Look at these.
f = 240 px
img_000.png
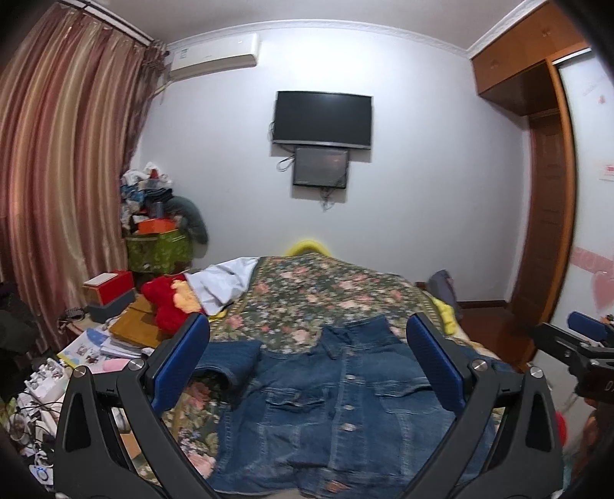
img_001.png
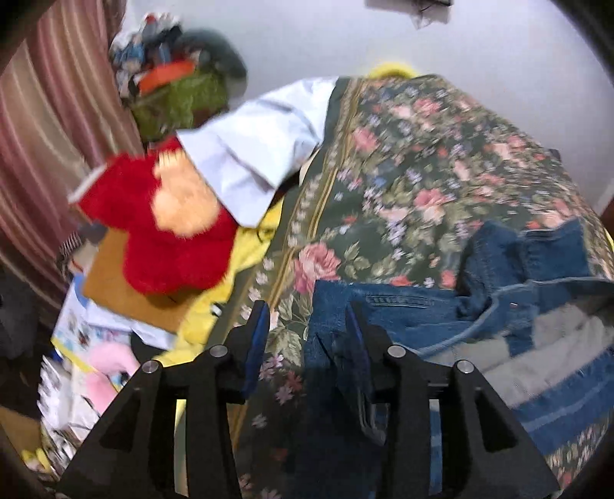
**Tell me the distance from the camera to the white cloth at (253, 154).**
About 1 foot.

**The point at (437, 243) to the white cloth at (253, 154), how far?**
About 1 foot.

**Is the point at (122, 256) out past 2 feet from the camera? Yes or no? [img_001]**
No.

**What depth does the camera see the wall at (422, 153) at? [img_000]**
About 5 feet.

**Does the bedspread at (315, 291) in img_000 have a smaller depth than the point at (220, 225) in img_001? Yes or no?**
No.

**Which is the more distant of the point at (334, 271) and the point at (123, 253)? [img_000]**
The point at (123, 253).

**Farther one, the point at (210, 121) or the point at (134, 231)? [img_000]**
The point at (210, 121).

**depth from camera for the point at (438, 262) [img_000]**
About 6 feet.

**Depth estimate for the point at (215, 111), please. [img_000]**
About 5 feet.

